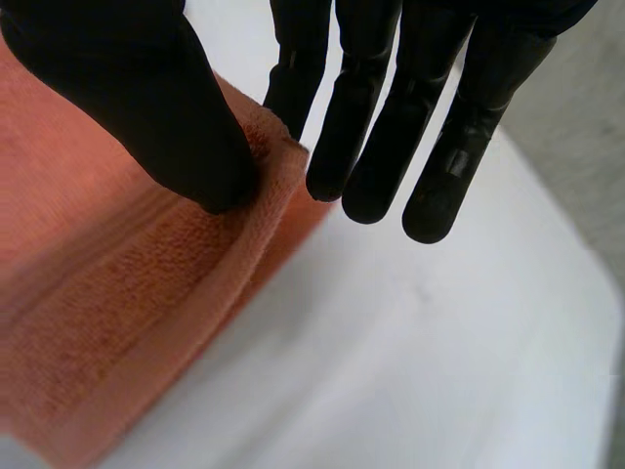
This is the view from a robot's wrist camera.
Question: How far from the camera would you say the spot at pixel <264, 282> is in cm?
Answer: 25.4 cm

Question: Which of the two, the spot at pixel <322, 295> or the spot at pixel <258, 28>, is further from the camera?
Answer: the spot at pixel <258, 28>

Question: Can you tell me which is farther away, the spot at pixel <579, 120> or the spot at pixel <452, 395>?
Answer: the spot at pixel <579, 120>

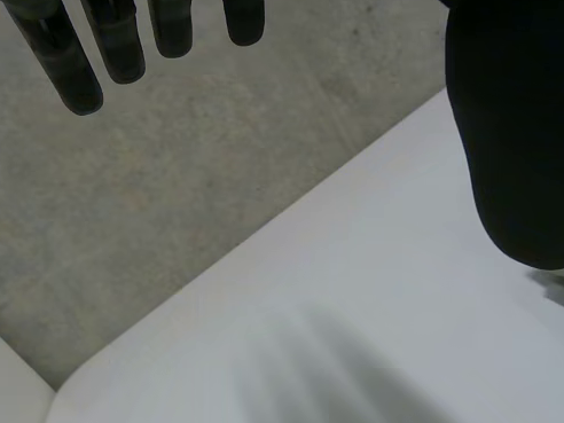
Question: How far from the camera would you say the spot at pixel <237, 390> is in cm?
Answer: 35.3 cm

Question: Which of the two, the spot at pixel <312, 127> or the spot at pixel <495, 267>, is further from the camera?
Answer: the spot at pixel <312, 127>

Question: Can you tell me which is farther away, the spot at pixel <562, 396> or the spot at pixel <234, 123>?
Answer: the spot at pixel <234, 123>

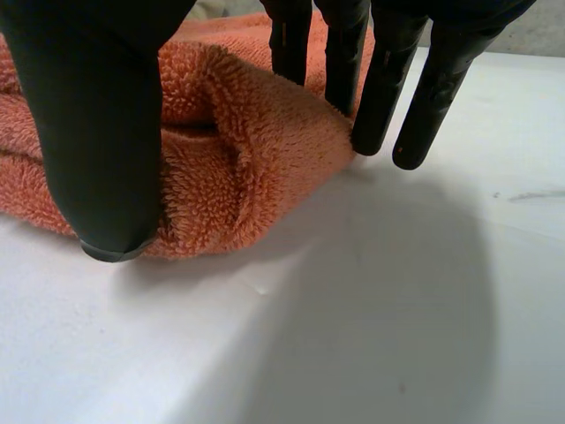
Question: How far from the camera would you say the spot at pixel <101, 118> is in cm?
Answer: 7.1 cm

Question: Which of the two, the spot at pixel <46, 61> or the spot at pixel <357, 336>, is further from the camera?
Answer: the spot at pixel <357, 336>

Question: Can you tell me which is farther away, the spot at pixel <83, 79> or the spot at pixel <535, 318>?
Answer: the spot at pixel <535, 318>

